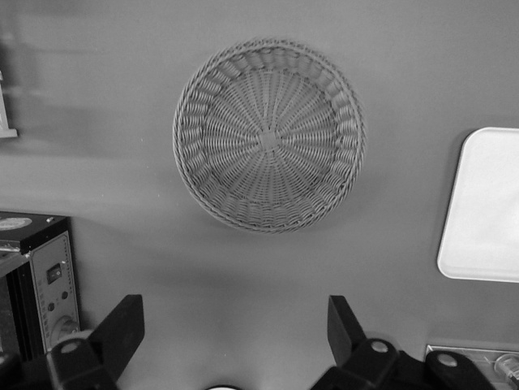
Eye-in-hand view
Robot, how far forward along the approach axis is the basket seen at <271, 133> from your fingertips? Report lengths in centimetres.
around 36.5 centimetres
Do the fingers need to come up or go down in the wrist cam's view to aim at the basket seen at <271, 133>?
up
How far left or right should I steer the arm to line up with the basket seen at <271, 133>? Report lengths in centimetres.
right by 3.0 centimetres
